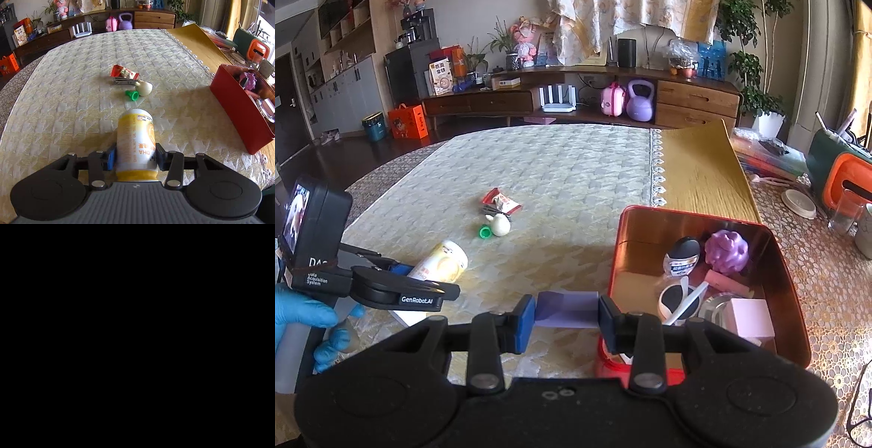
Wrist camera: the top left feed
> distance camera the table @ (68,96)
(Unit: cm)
23.3 cm
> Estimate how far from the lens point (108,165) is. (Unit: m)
0.097 m
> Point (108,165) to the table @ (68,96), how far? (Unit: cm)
19.3 cm
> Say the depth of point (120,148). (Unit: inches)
5.0 in
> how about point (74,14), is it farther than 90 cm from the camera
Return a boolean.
true
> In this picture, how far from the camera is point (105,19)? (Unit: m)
1.417 m
